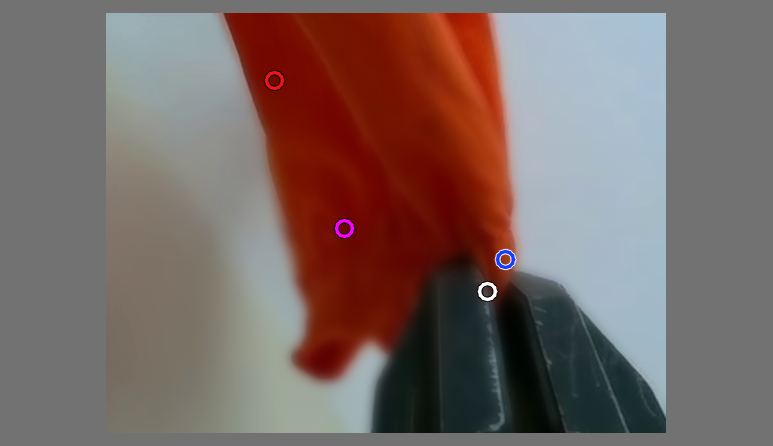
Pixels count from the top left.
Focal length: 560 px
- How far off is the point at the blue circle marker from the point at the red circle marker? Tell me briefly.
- Roughly 7.5 centimetres in a straight line.
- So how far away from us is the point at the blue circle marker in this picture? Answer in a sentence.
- I'd say 8.5 centimetres.
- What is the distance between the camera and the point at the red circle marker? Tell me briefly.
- Looks like 13.2 centimetres.
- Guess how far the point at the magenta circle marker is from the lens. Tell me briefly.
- Maybe 12.7 centimetres.
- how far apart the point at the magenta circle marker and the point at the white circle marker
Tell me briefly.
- roughly 5.8 centimetres
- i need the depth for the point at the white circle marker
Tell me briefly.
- 7.4 centimetres.
